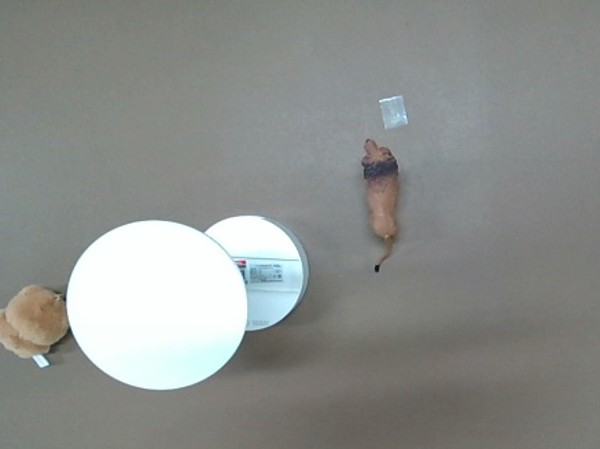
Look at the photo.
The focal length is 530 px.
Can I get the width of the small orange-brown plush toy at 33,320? About 3.0 in
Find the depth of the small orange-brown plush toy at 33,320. About 21.4 in
